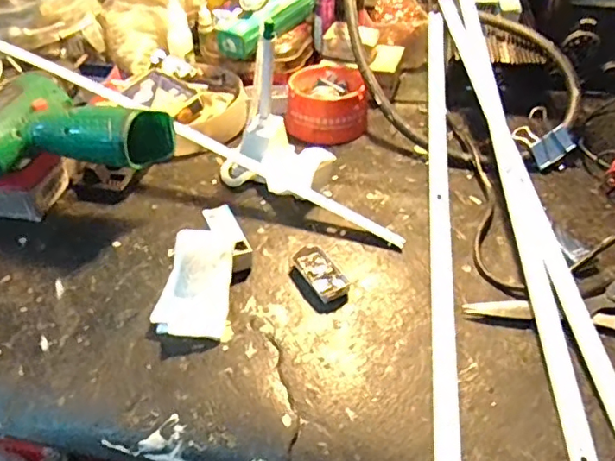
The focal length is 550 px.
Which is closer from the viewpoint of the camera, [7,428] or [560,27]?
[7,428]

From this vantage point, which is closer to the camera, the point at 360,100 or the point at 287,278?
the point at 287,278

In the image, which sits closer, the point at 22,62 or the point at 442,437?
the point at 442,437

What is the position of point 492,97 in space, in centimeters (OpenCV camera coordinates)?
(17.4, -12.5, 52.2)

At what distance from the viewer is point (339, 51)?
0.61 metres

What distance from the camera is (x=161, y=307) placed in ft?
1.23

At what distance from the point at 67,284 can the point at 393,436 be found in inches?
10.16

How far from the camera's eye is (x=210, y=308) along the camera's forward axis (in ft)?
1.24

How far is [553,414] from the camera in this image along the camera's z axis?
337 millimetres

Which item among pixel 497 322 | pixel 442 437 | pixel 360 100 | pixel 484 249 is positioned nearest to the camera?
pixel 442 437

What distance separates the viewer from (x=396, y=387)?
0.35 meters

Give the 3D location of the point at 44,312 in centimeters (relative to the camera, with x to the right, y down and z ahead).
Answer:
(-18.8, 5.9, 39.6)

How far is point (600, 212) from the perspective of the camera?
490mm

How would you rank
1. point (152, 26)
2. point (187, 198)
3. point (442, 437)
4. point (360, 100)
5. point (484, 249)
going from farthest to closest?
point (152, 26), point (360, 100), point (187, 198), point (484, 249), point (442, 437)

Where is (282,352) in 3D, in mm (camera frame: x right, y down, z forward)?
(-16, 81, 368)

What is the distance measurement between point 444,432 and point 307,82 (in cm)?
38.4

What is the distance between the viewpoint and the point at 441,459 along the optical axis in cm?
31.7

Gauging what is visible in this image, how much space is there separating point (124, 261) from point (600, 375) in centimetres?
34.3

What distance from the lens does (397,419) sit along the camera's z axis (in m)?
0.34

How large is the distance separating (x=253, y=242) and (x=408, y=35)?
0.36 metres

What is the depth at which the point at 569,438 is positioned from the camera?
32.5 cm

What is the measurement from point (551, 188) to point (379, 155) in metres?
0.16

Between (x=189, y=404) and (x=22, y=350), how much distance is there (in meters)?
0.13
